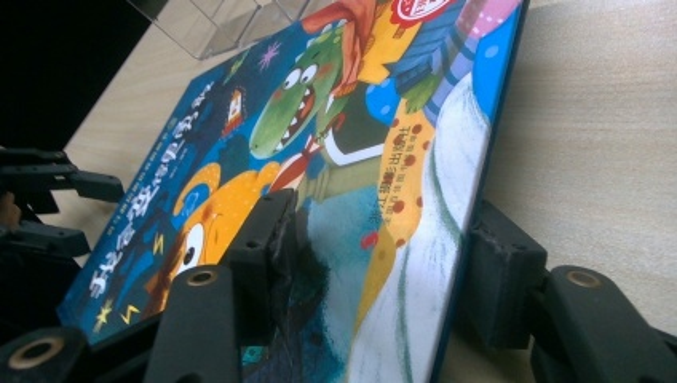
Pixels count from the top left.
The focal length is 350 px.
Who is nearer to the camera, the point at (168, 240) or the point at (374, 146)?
The point at (374, 146).

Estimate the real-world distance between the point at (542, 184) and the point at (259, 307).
96 mm.

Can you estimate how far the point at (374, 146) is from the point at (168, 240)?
135 mm.

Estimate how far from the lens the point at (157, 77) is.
421 mm.

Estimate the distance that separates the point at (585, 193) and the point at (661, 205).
17 mm.

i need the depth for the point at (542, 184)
113 mm.

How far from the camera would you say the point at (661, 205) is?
93 mm.

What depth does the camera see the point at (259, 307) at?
74 mm.

